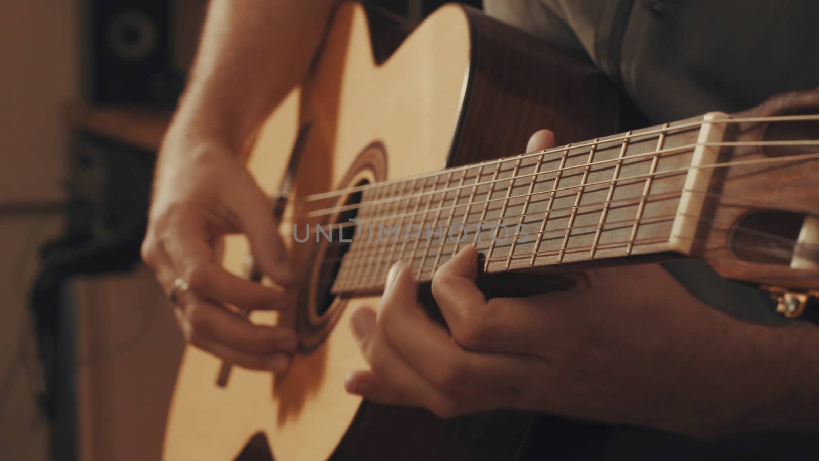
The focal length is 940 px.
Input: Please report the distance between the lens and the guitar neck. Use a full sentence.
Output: From the viewpoint of this photo, the guitar neck is 42.0 centimeters away.
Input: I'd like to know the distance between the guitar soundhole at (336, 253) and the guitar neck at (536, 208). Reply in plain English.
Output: Straight-line distance, the guitar soundhole at (336, 253) to the guitar neck at (536, 208): 23.6 centimeters.
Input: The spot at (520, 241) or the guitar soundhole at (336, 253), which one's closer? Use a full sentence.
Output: In the comparison between the guitar soundhole at (336, 253) and the spot at (520, 241), the closer to the camera is the spot at (520, 241).
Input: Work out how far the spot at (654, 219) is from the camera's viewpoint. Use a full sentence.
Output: Measured from the camera, the spot at (654, 219) is 36.2 centimeters away.
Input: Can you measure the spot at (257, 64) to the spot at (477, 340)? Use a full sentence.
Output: The estimated distance from the spot at (477, 340) to the spot at (257, 64) is 43.7 centimeters.
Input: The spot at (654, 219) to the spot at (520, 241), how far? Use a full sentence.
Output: Going straight from the spot at (654, 219) to the spot at (520, 241) covers 7.2 centimeters.
